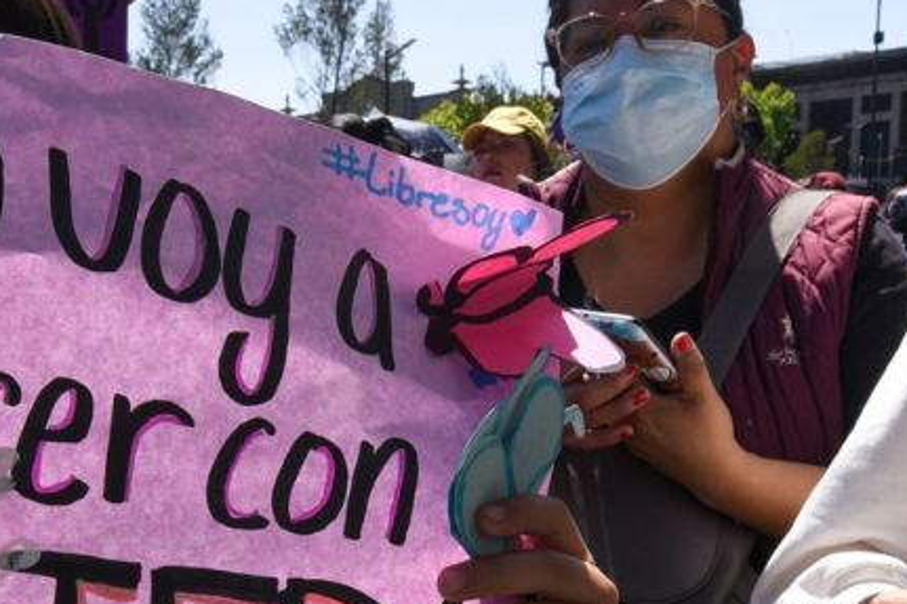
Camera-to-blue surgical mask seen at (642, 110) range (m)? 1.281 m
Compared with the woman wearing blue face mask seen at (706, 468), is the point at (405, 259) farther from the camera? no
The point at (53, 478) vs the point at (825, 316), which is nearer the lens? the point at (53, 478)
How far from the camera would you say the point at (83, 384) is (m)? 0.750 m
